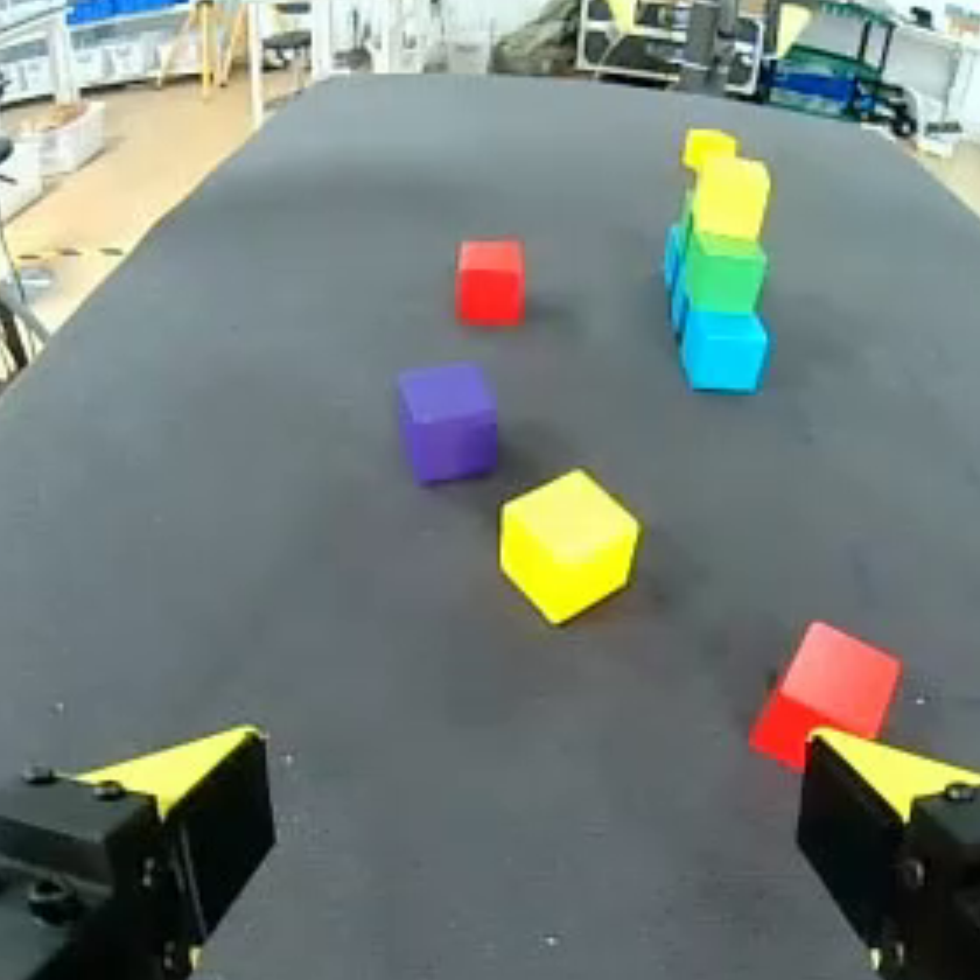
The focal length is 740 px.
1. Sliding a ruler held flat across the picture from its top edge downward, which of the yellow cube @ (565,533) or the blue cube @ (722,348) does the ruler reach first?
The blue cube.
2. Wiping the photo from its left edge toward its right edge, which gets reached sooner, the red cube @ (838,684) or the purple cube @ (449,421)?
The purple cube.
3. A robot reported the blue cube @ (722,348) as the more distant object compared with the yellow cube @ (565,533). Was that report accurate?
Yes.
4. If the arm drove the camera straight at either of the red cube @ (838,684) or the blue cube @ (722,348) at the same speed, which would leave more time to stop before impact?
The blue cube.
